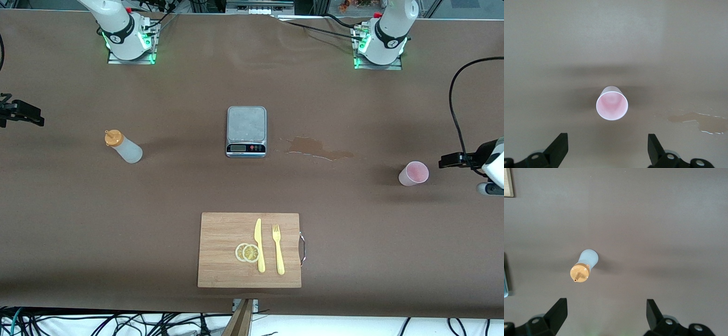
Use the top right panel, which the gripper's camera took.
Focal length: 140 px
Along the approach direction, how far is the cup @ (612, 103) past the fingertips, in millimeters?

238 mm

